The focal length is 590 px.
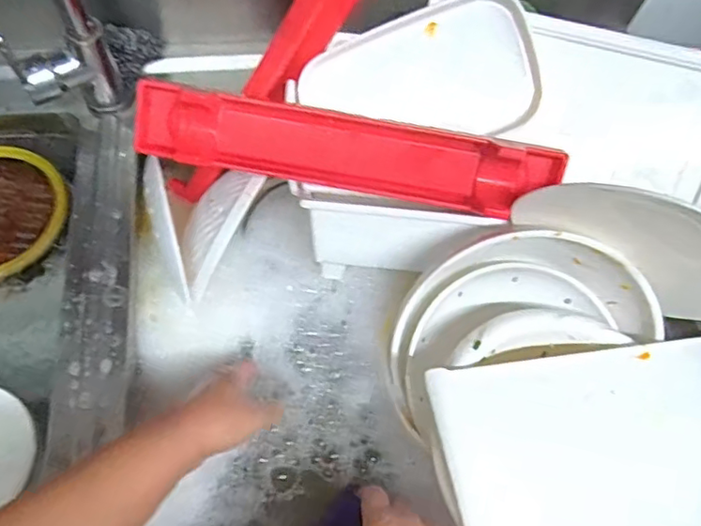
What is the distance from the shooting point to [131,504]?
1.245ft

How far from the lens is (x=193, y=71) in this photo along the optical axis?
2.221 ft

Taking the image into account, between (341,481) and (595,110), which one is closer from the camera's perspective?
(341,481)

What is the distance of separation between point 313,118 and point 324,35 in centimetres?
8.9

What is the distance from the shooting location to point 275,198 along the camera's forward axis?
2.144 feet

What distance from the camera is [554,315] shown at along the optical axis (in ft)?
1.866

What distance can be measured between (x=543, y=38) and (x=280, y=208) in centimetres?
32.6

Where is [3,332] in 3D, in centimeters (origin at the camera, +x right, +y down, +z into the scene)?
(-33.7, 6.8, 55.2)

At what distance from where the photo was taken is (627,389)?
54.9cm

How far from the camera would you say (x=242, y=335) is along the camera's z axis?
59.2 centimetres

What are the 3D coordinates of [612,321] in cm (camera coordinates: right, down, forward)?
(25.1, 5.7, 59.4)

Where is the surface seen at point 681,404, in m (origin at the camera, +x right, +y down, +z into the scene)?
(0.290, 0.124, 0.547)

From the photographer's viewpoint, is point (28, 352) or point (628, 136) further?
point (628, 136)

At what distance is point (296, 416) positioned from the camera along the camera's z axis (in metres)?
0.566

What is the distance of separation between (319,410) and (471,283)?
0.191 meters

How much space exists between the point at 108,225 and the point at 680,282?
0.567 meters

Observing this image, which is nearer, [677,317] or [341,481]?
[341,481]

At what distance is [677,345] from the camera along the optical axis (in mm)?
558

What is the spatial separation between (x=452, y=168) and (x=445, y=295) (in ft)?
0.390

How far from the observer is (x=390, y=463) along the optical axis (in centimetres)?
56.2

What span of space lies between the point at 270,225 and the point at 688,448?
1.461ft
